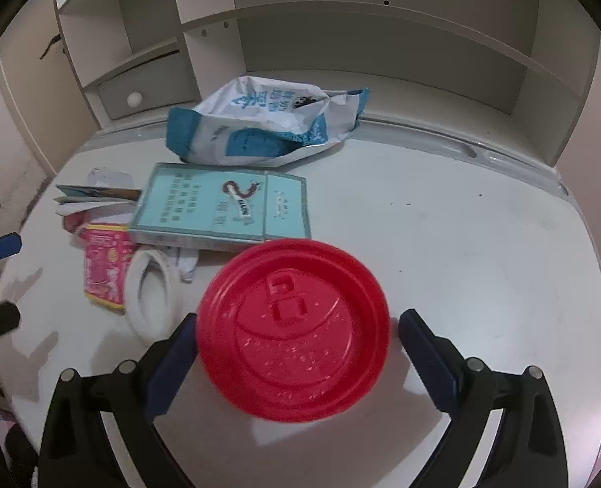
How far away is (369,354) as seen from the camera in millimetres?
94

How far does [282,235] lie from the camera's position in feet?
0.41

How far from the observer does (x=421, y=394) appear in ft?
0.30

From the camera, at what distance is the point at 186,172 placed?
0.13m

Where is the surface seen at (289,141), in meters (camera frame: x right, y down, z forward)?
(-0.007, -0.064, 0.144)

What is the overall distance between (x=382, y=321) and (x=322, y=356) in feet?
0.10

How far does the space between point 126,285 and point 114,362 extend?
0.05m

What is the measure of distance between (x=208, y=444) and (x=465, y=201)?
22.3cm

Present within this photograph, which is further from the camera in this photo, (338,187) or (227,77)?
(227,77)

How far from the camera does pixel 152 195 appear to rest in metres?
0.12

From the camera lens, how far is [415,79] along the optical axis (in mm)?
285

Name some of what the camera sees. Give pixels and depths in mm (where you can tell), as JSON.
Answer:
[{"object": "red plastic lid", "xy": [294, 342], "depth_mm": 98}, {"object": "teal flat box", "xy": [225, 203], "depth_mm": 128}, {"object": "blue-white bag", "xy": [260, 121], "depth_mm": 123}, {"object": "white ring", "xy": [151, 294]}, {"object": "pink carton", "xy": [101, 266], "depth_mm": 118}, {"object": "white table", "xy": [481, 245], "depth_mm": 132}]

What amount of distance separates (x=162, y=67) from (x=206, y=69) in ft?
0.22

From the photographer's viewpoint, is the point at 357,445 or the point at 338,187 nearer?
the point at 357,445

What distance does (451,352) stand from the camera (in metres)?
0.07

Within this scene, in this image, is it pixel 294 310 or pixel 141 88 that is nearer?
pixel 294 310

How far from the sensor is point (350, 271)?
0.357 ft

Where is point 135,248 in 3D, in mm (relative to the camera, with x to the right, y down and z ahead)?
(-99, 2, 124)
